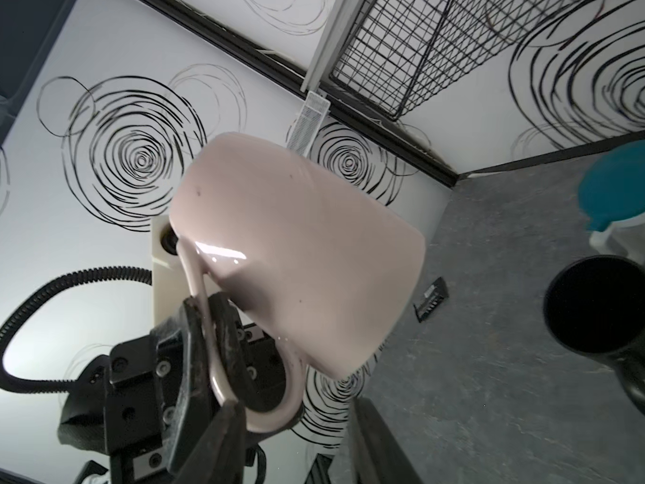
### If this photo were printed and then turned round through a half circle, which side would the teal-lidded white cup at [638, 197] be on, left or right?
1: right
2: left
2

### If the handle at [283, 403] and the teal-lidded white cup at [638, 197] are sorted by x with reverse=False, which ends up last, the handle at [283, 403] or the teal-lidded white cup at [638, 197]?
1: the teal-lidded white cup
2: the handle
1

